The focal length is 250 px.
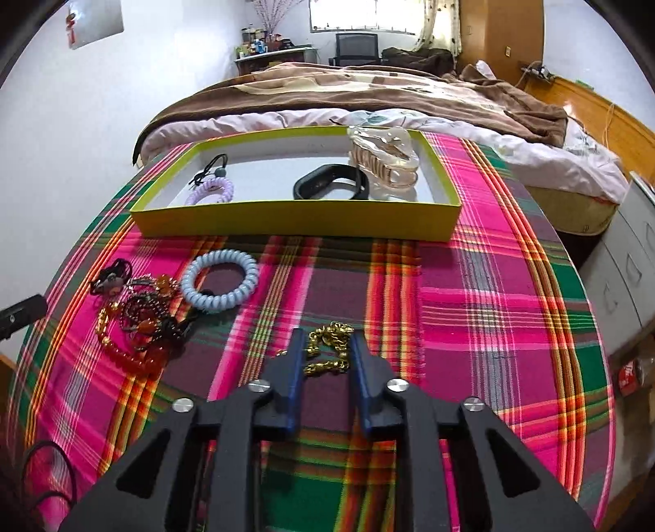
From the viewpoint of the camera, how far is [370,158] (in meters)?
0.203

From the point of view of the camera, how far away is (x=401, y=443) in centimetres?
5.8

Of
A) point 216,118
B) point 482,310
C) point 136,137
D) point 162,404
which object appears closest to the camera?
point 162,404

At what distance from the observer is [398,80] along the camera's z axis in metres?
0.973

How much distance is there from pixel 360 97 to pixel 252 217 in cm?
73.3

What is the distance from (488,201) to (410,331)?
0.170 meters

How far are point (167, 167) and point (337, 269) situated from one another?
34.0 cm

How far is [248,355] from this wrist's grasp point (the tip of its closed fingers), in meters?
0.043

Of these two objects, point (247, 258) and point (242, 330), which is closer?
point (242, 330)

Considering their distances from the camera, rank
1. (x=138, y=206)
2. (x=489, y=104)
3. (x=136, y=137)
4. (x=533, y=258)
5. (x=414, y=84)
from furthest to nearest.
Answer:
(x=136, y=137) > (x=414, y=84) > (x=489, y=104) > (x=138, y=206) > (x=533, y=258)

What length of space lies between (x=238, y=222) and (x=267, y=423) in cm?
14.6

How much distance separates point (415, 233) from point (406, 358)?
0.087 metres

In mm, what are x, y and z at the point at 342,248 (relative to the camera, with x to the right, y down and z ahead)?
(12, -18, 173)

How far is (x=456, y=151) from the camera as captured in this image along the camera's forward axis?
0.276 m

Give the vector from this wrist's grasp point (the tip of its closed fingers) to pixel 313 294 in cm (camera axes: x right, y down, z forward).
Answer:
(-0.8, -2.5, 2.2)

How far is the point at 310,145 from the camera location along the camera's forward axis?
0.263m

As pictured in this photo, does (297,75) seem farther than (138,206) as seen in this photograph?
Yes

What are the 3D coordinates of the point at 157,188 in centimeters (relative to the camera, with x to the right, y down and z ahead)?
(-17.8, -9.2, 21.2)

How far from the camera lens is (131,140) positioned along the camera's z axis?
3.307 ft

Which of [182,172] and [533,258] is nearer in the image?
[533,258]

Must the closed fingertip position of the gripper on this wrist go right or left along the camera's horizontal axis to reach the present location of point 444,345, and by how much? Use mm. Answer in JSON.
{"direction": "right", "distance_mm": 64}

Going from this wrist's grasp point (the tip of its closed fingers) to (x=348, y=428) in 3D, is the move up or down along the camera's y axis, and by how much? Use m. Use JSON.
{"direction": "down", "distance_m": 0.034}

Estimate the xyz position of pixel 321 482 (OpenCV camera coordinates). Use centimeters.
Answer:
(-0.2, 9.3, 8.4)

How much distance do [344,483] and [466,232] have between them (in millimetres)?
189

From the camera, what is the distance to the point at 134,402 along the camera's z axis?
105mm

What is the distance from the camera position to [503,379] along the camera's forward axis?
10.5 centimetres

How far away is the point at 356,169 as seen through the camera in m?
0.200
